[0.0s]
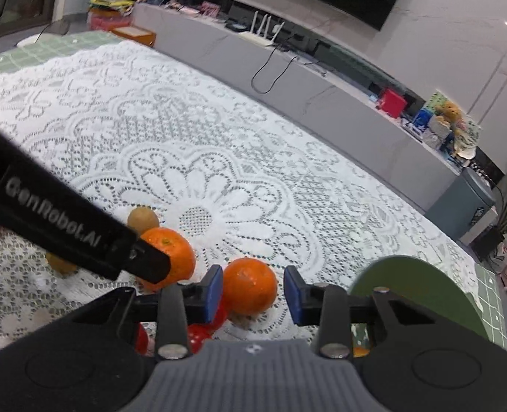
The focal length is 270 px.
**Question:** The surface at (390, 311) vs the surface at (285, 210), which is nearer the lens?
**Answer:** the surface at (390, 311)

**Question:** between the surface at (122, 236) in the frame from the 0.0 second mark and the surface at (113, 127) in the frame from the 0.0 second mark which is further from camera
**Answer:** the surface at (113, 127) in the frame from the 0.0 second mark

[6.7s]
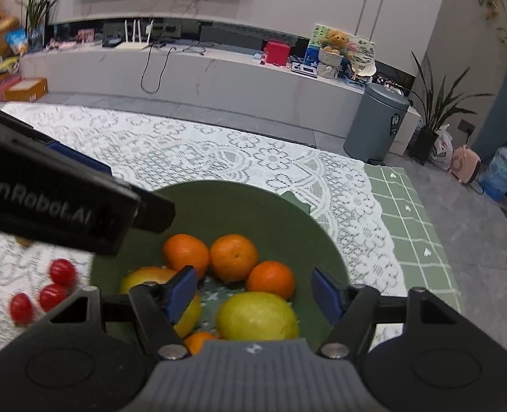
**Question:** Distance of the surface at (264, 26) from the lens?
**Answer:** 1.404 metres

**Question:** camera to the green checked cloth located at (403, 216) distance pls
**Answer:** 0.414 metres

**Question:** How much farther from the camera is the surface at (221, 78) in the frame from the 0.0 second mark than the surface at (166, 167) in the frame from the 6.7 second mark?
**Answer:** 1.162 metres

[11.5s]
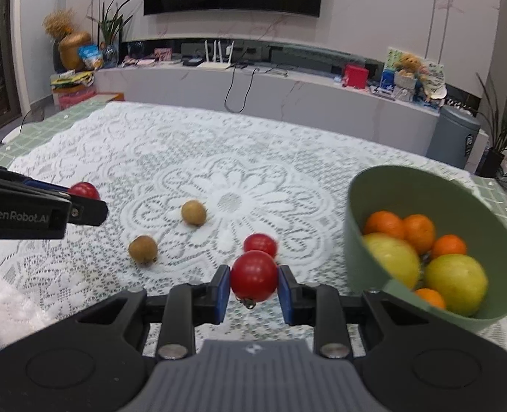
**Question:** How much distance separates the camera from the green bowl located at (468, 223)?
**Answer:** 0.242 metres

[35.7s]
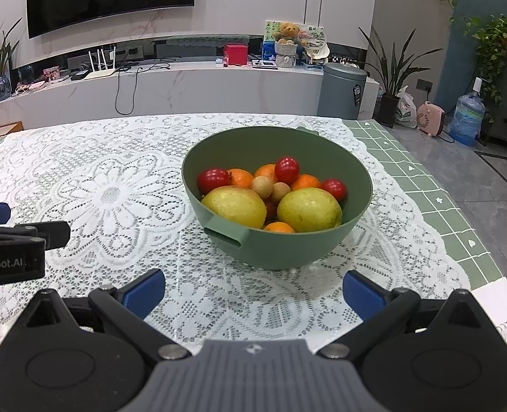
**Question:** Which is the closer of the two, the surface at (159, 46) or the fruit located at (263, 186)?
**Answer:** the fruit located at (263, 186)

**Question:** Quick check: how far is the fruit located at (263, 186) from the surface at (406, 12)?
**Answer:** 2.091 metres

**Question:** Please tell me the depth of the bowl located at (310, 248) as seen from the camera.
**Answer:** 0.222 metres

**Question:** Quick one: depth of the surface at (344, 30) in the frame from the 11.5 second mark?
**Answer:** 1.372 metres

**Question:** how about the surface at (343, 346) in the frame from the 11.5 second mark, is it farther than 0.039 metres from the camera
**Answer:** yes

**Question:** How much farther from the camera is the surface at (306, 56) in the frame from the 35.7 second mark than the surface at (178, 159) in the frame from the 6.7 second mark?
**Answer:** 1.166 metres

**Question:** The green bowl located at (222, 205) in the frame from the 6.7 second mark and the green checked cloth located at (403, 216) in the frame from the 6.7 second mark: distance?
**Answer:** 0.317 metres

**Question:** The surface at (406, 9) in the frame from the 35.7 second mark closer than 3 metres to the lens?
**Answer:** yes

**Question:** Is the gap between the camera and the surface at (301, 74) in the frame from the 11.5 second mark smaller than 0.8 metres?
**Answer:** no

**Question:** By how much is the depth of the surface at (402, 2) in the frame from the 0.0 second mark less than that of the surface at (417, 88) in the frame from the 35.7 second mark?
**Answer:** 0.769 metres

